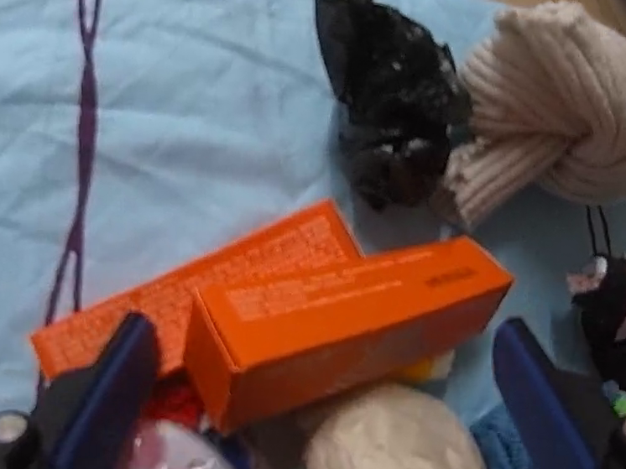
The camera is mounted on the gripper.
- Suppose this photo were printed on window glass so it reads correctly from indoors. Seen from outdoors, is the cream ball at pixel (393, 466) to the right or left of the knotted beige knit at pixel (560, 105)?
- Right
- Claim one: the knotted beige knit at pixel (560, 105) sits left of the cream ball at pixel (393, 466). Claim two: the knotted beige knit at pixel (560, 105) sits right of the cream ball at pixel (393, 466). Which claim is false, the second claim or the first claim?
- The first claim
